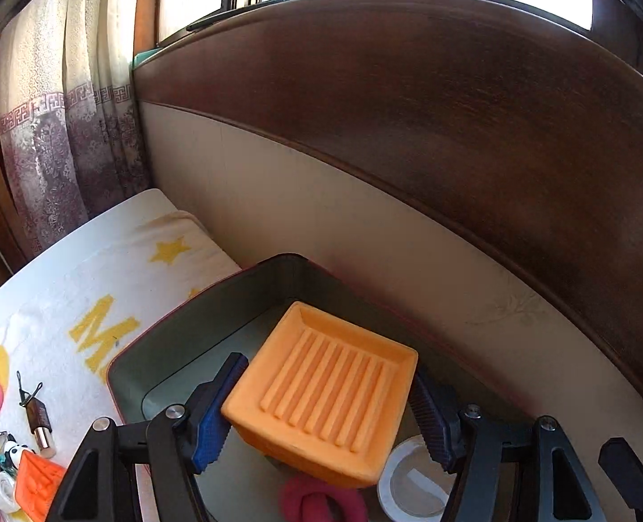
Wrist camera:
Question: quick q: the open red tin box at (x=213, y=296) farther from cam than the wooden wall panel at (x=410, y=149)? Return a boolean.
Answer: true

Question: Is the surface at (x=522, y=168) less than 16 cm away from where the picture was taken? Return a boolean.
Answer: true

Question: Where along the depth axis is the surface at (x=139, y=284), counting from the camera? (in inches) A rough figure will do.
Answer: About 10 in.

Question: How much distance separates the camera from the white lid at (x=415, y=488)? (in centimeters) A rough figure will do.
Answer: The camera is 11 cm from the white lid at (x=415, y=488).

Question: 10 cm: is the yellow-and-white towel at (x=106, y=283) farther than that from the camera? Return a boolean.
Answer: true

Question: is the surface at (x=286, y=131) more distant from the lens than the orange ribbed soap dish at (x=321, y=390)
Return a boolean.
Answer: true

